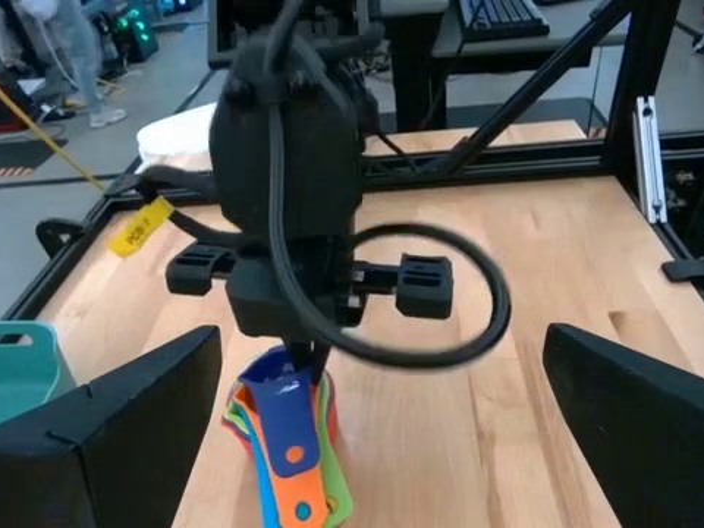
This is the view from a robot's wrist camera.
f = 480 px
Give me the range from the camera to the point at (389,499). Give it in cm.
=> 34.9 cm.
Say the depth of the point at (308,294). Give it in cm.
=> 22.9 cm.
What is the direct line distance between the point at (308,294) and the point at (524,349) (cm)?
=> 28.5 cm.
Tell me: the point at (547,204) or the point at (678,317), which is nearer the camera?
=> The point at (678,317).
Which one is closer up, the point at (524,349) or the point at (172,327)?
=> The point at (524,349).
Can you tell how far the point at (71,128) is from the camera (cm)?
=> 351.0 cm.
Please give distance of the point at (389,499) from the point at (172,327). Give it in cm.
=> 29.9 cm.
